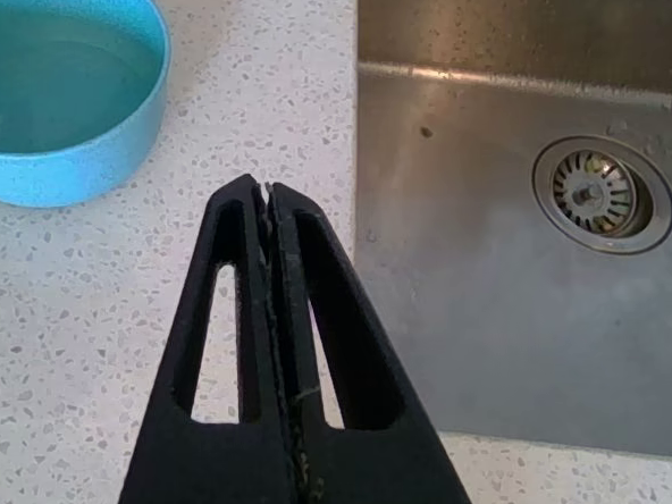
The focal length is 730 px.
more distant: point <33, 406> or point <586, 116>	point <586, 116>
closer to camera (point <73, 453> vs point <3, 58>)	point <73, 453>
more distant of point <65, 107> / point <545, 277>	point <545, 277>
